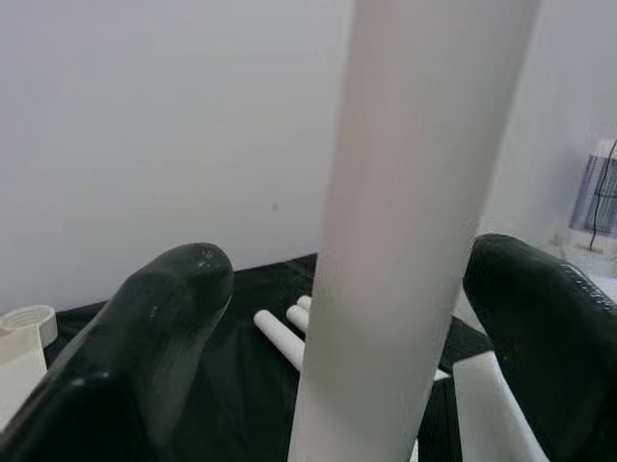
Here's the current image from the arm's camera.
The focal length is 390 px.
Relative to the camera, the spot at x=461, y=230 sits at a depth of 7.4 centimeters.
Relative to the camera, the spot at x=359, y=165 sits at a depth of 7.3 centimeters.
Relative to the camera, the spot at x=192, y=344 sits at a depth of 7.3 centimeters.
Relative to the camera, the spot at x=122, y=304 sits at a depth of 6.5 centimeters.
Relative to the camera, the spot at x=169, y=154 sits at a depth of 57.8 centimeters.
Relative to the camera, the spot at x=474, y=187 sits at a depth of 7.1 centimeters.
